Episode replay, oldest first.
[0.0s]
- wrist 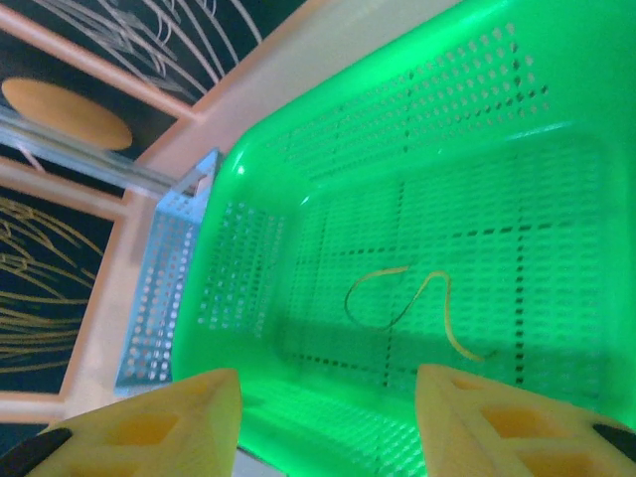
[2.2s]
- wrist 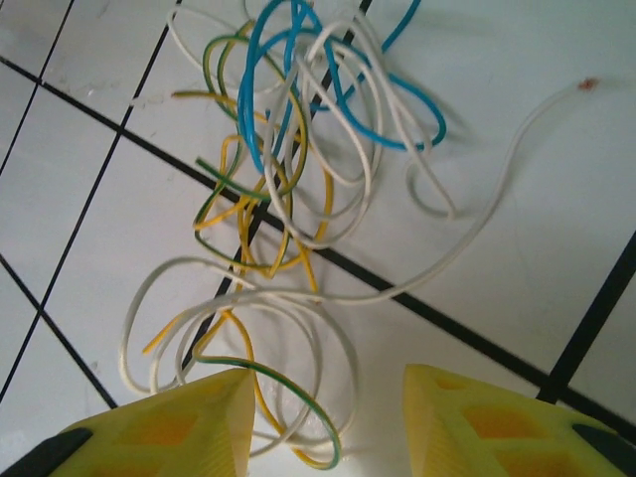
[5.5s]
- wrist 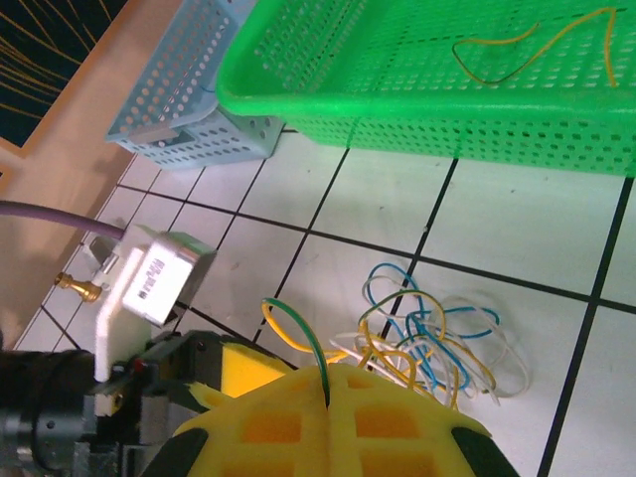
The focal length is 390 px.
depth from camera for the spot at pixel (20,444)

7.0in

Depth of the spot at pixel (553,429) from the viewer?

7.1in

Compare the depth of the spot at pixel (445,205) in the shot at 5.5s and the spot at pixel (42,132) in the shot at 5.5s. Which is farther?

The spot at pixel (42,132) in the shot at 5.5s

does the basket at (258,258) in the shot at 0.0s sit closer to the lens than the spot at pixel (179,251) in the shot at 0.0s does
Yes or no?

Yes

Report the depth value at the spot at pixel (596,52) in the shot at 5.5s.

9.7in

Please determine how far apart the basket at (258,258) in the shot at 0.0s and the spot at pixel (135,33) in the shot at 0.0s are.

10.8in

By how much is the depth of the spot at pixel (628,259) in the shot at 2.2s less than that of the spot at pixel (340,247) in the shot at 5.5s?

8.3in

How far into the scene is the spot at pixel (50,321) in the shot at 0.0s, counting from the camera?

25.4in

